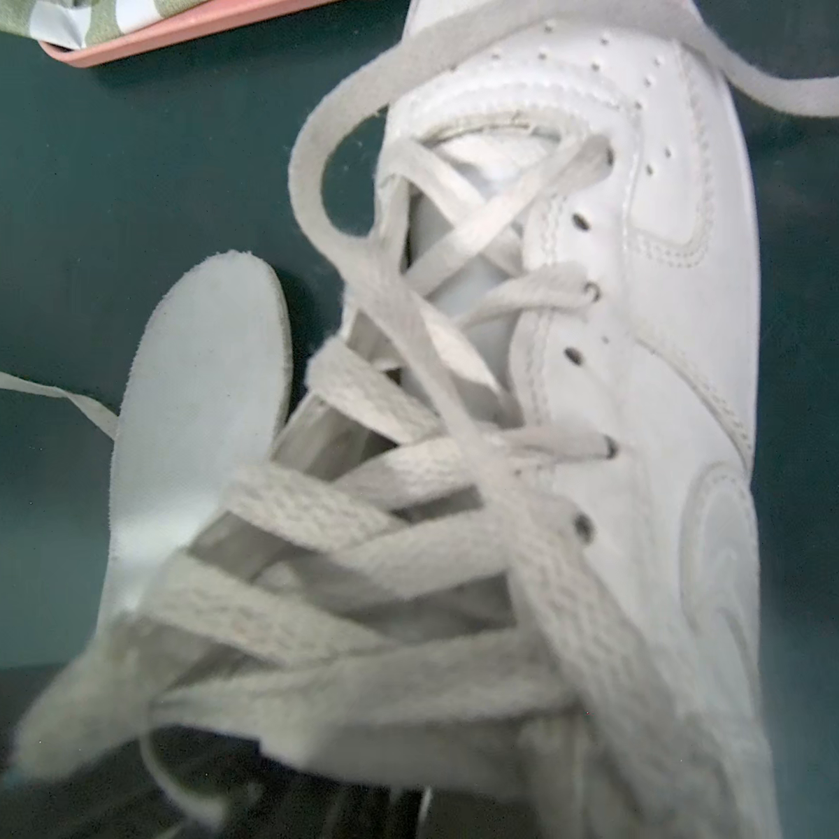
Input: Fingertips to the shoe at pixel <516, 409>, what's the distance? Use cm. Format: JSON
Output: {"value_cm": 5.7}
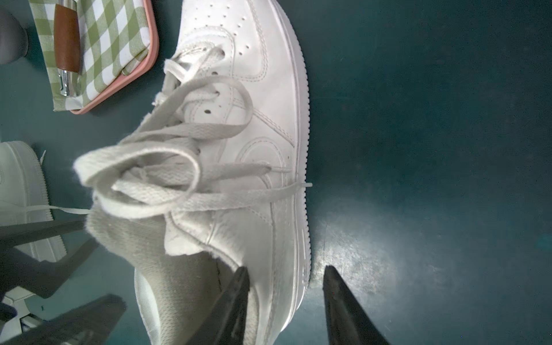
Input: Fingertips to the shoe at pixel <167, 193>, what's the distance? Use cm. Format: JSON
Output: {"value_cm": 6.7}
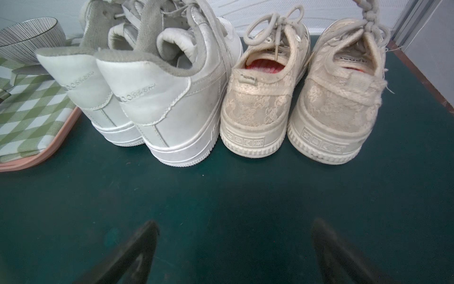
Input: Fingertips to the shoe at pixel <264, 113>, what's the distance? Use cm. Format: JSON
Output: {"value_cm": 9.6}
